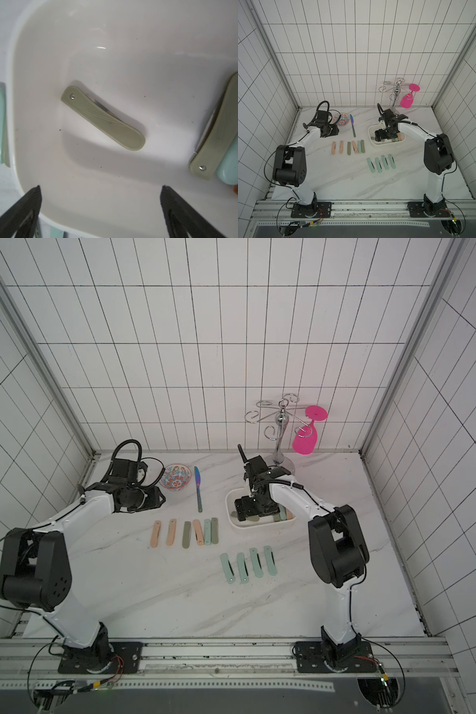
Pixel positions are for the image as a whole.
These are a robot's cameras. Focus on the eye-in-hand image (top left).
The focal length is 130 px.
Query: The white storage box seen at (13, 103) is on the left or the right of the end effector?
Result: left
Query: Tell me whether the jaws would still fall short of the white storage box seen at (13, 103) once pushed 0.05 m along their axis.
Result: No
